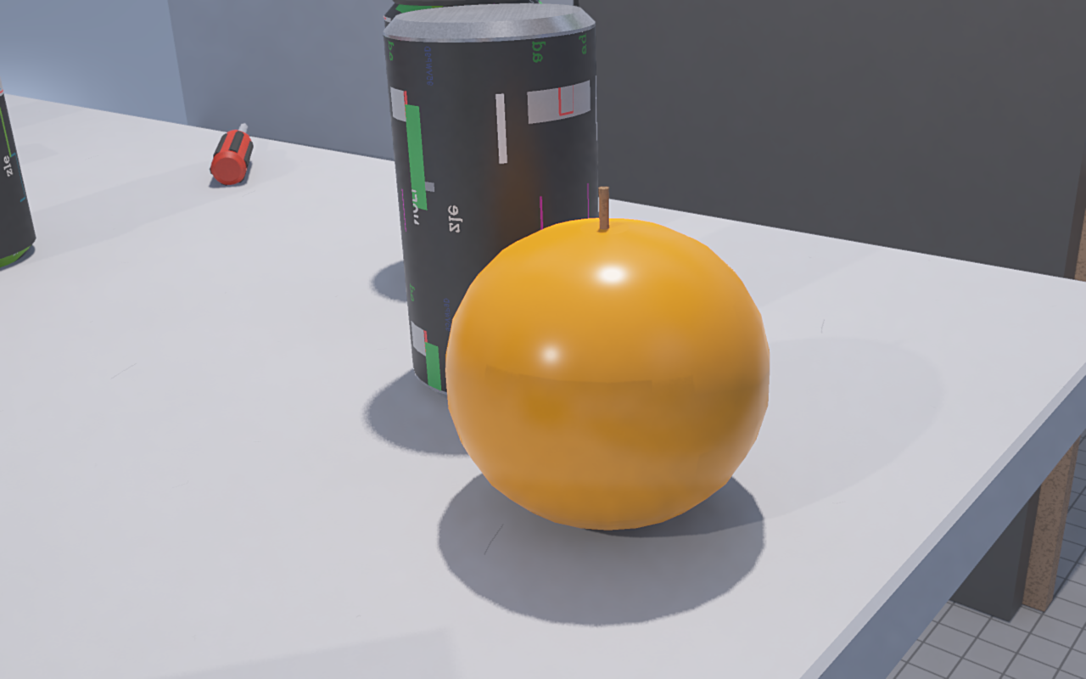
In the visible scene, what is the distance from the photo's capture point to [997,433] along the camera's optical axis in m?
0.32

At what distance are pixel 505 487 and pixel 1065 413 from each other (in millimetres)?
202

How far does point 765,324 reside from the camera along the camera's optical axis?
41.0 centimetres

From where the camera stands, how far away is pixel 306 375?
0.38m

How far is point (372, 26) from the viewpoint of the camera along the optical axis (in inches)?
178.27

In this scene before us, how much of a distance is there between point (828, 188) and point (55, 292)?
126.9 cm

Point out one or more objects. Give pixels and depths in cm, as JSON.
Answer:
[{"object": "can", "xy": [484, 146], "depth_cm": 31.5}]

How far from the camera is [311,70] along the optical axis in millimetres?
4863

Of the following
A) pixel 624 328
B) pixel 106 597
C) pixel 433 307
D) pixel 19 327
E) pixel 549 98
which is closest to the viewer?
pixel 624 328

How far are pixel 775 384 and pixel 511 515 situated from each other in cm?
11.7

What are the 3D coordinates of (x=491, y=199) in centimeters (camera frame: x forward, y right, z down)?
(32.1, -1.5, -4.2)

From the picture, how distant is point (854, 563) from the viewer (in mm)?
263

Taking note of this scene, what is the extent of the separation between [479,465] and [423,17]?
143mm

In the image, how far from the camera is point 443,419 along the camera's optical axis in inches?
13.56

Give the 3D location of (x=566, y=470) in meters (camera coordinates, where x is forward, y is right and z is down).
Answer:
(0.246, 0.005, 0.030)

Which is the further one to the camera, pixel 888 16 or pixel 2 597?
pixel 888 16

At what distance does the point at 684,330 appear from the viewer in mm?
242

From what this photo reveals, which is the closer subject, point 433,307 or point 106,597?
point 106,597
